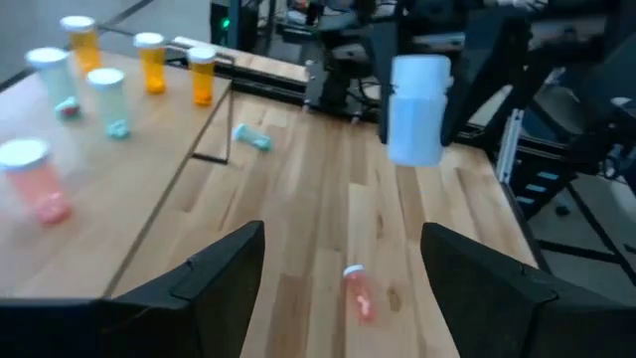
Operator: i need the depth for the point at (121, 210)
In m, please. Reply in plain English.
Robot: The depth is 0.252 meters.
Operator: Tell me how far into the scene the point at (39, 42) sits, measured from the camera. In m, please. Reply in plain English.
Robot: Somewhere near 2.107 meters.
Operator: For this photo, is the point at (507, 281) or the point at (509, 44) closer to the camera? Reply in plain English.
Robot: The point at (507, 281) is closest.
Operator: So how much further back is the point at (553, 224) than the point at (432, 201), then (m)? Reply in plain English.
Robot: The point at (553, 224) is farther by 1.358 meters.
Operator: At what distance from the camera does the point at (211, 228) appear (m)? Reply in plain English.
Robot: I'd estimate 0.430 meters.
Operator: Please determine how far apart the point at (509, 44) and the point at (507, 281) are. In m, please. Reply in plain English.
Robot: It's about 0.180 meters.
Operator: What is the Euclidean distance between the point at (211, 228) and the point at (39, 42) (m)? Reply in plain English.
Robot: ~2.590 meters
